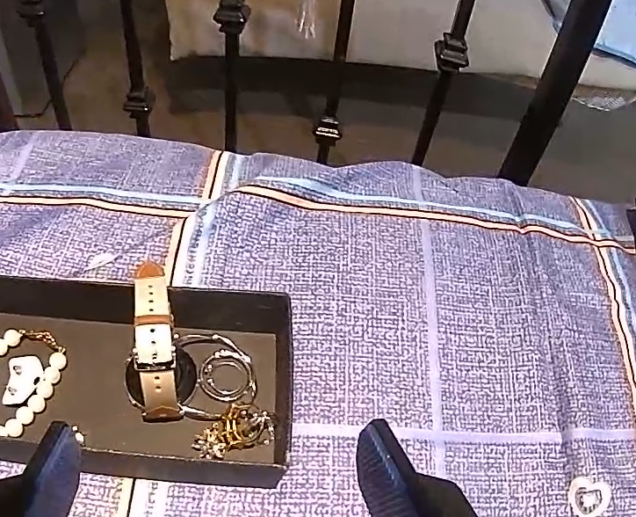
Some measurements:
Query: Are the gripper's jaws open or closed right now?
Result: They are open.
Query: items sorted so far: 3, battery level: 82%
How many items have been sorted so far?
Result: So far, 3 items have been sorted.
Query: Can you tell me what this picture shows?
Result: A gripper is held over a purple checked cloth with an open black box holding a watch, a white beaded bracelet and other jewelry, with black metal railings behind.
Query: camera to the tan-strapped watch at x=152, y=349 distance pls
Tell me briefly.
Result: 23.9 centimeters.
Query: If you measured from the camera, how much farther would the spot at pixel x=575, y=398 be than the spot at x=22, y=382? Answer in a sentence.
Result: I'd say 4.2 centimeters.
Query: Which is the closer of the two, the shallow black tray at x=95, y=292 or the spot at pixel x=469, y=170? Tell me briefly.
Result: Looks like the shallow black tray at x=95, y=292.
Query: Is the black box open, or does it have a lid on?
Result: The black box is open, with no lid on it.
